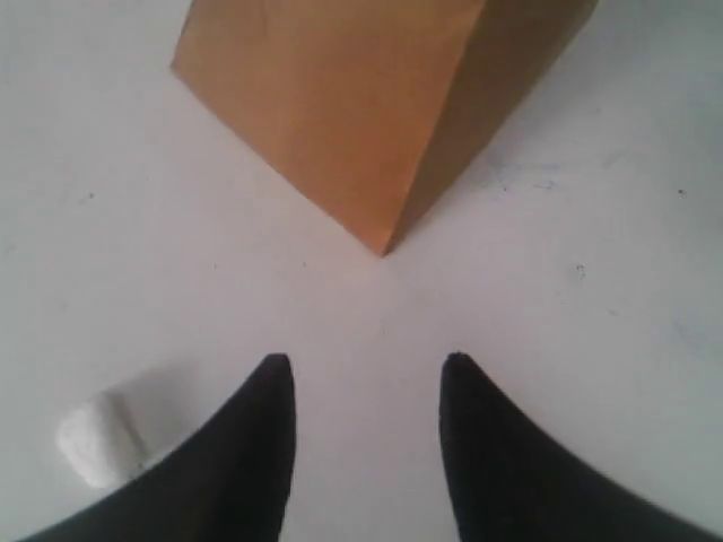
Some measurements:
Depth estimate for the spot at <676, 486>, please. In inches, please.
~9.7 inches.
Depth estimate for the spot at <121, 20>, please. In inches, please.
~11.7 inches.
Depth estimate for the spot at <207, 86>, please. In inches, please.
~10.6 inches.
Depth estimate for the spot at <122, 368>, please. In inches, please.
~8.8 inches.
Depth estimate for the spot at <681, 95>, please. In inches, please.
~14.5 inches.
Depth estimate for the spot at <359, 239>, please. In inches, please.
~10.4 inches.
